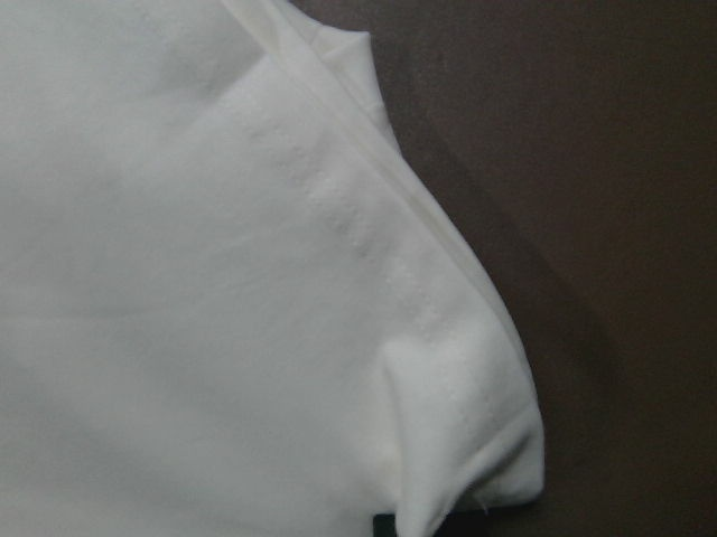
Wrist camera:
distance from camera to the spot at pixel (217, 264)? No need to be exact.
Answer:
approximately 154 millimeters
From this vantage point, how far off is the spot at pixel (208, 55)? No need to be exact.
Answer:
approximately 156 millimeters
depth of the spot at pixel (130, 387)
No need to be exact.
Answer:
approximately 152 millimeters
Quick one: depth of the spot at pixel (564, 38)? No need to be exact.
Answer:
approximately 161 millimeters
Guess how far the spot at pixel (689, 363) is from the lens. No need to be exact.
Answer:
approximately 154 millimeters
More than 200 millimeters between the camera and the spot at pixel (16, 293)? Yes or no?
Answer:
no
